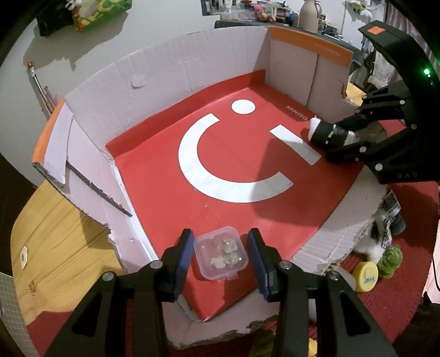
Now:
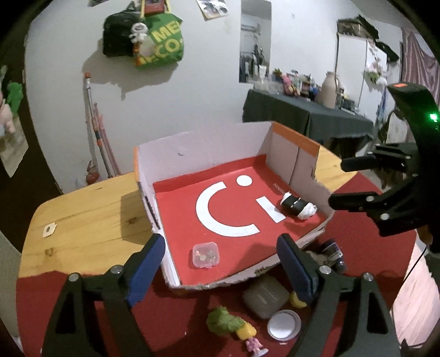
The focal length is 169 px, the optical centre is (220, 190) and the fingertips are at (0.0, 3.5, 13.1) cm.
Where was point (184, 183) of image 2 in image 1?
[153, 130]
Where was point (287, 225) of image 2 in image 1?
[328, 167]
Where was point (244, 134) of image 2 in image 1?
[229, 44]
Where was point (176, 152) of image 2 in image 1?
[129, 86]
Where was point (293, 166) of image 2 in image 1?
[311, 81]
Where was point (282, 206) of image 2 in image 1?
[313, 137]
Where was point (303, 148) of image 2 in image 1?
[325, 55]
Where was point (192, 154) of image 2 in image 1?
[155, 82]
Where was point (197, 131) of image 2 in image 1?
[156, 46]
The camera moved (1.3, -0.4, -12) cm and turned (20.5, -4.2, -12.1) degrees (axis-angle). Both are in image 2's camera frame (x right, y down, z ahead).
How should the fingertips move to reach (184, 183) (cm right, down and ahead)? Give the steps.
In image 1: (153, 130)
Lens distortion: too large to triangulate
Depth ~ 33.2 cm
Right of the camera = (x - centre x) * depth / focal length = (184 - 220) * 33.2 / 169 = -7.1 cm
Down from the camera = (y - centre y) * depth / focal length = (183 - 190) * 33.2 / 169 = -1.4 cm
Offset = (right, down, depth) - fingertips = (-7.1, -1.4, 33.2) - (0.0, 3.5, 13.1) = (-7.1, -4.9, 20.1) cm
Would closing now pinch that exact spot? no
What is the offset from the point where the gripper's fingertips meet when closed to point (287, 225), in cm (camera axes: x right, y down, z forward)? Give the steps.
In image 1: (328, 167)
Lens distortion: too large to triangulate
Depth ~ 26.3 cm
Right of the camera ~ 11.3 cm
Down from the camera ~ 5.8 cm
Offset = (right, down, depth) - fingertips = (11.3, 5.8, 26.3) - (0.0, 3.5, 13.1) = (11.3, 2.3, 13.2) cm
Would closing now pinch that exact spot? no
